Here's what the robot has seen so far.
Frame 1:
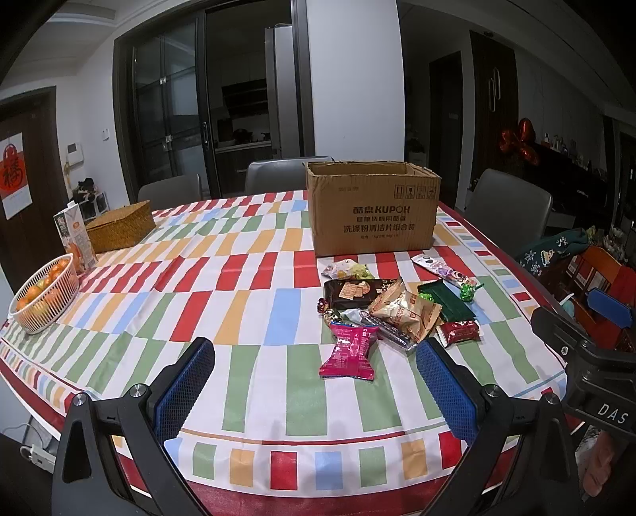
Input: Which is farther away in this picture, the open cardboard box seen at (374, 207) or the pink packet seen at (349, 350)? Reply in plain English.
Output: Of the open cardboard box seen at (374, 207) and the pink packet seen at (349, 350), the more distant from the viewpoint is the open cardboard box.
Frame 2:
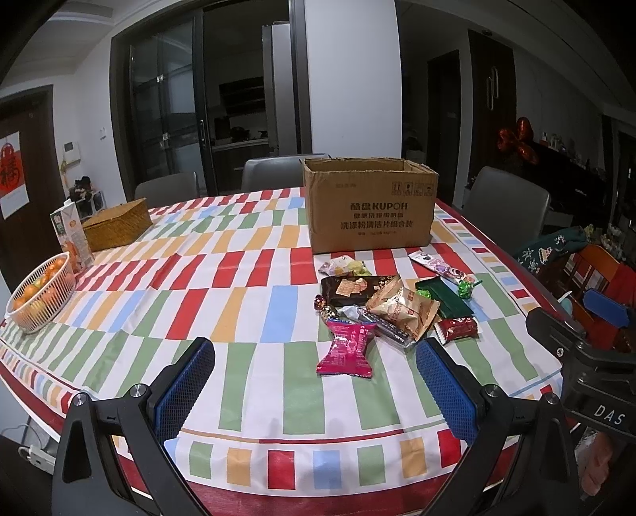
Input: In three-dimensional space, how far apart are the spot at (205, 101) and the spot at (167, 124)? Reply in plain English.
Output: Measured in 3D, the distance from the spot at (205, 101) to the spot at (167, 124) is 363 millimetres.
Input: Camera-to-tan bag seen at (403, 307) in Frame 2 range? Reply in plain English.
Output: Relative to the camera, the tan bag seen at (403, 307) in Frame 2 sits at a depth of 271 millimetres.
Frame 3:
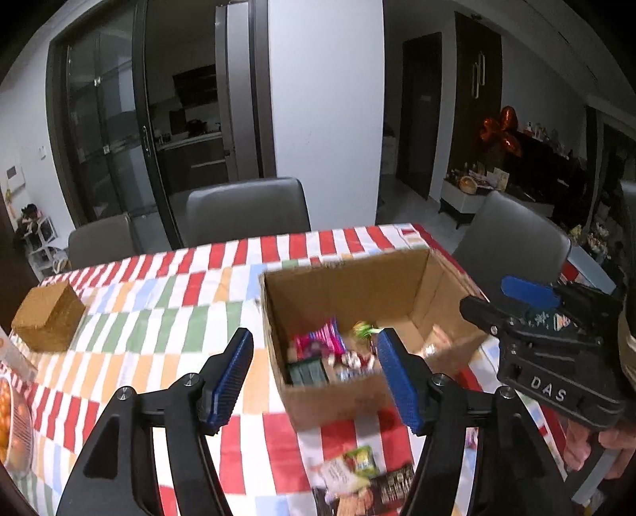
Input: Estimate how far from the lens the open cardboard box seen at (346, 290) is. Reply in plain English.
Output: The estimated depth of the open cardboard box seen at (346, 290) from the camera is 317 millimetres.
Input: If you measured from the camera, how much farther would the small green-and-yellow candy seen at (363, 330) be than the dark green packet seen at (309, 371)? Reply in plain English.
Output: The offset in depth of the small green-and-yellow candy seen at (363, 330) relative to the dark green packet seen at (309, 371) is 48 millimetres.
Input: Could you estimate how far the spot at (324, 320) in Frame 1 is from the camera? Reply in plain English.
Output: Relative to the camera, the spot at (324, 320) in Frame 1 sits at a depth of 312 millimetres.
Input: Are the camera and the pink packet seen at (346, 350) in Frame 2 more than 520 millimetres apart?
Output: no
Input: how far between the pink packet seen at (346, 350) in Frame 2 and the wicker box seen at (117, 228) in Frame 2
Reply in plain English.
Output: The straight-line distance between the pink packet seen at (346, 350) in Frame 2 and the wicker box seen at (117, 228) in Frame 2 is 694 millimetres.
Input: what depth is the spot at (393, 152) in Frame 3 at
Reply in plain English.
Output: The distance from the camera to the spot at (393, 152) in Frame 3 comes out to 3099 millimetres.
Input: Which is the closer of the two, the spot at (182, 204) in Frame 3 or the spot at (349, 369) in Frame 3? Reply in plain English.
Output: From the camera's viewpoint, the closer of the spot at (182, 204) in Frame 3 and the spot at (349, 369) in Frame 3 is the spot at (349, 369) in Frame 3.
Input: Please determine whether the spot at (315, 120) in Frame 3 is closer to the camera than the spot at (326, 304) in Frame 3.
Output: no
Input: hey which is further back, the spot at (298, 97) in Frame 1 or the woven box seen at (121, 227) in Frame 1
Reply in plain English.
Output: Given the spot at (298, 97) in Frame 1 and the woven box seen at (121, 227) in Frame 1, the farther one from the lens is the spot at (298, 97) in Frame 1.
